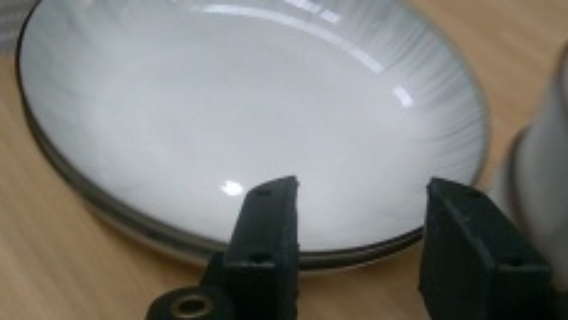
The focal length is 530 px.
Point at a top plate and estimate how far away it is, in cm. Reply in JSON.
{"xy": [227, 69], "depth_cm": 24.3}
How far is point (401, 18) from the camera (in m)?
0.257
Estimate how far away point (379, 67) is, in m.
0.259
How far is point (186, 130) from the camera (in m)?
0.216
